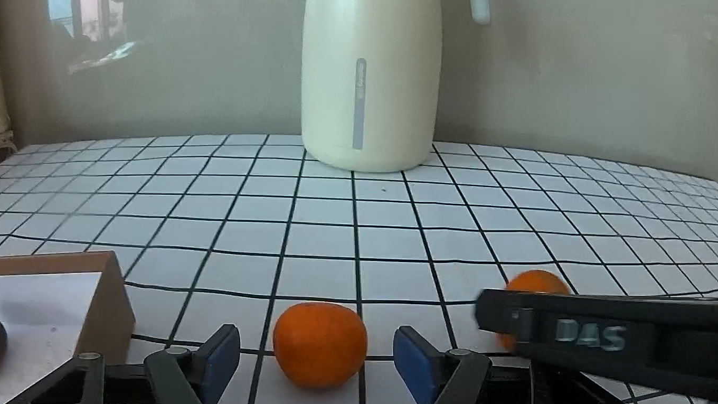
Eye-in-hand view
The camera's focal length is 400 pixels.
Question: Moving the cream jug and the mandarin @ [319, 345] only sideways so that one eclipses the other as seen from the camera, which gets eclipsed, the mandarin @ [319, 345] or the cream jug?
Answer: the cream jug

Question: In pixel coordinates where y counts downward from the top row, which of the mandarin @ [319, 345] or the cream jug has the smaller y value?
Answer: the cream jug

